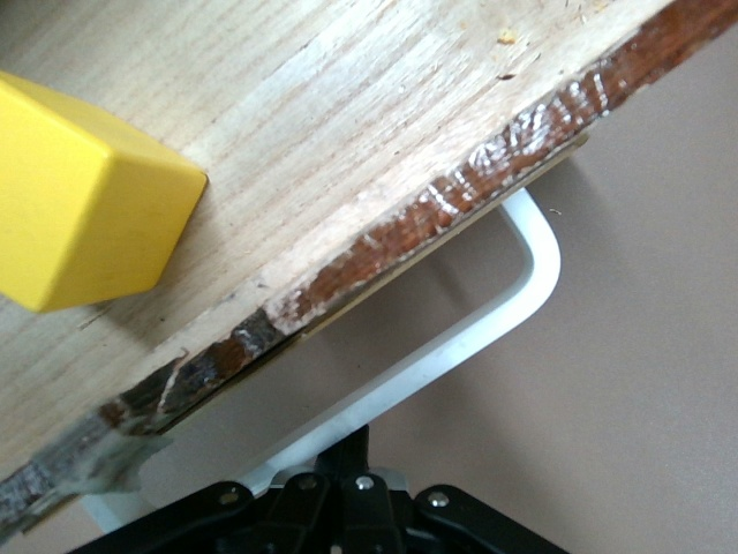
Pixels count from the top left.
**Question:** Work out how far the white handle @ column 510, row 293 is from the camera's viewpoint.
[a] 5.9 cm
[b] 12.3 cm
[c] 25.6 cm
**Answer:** b

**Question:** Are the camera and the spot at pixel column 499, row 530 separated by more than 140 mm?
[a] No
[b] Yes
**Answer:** a

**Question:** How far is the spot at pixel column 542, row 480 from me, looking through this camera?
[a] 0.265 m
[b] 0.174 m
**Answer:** a

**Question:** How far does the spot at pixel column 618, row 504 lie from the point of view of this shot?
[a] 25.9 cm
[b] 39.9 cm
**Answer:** a

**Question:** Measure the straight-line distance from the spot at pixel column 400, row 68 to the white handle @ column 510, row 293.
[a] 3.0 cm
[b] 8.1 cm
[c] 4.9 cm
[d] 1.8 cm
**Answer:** b

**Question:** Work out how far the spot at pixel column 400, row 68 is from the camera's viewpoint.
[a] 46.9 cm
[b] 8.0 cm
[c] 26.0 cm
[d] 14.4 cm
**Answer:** d

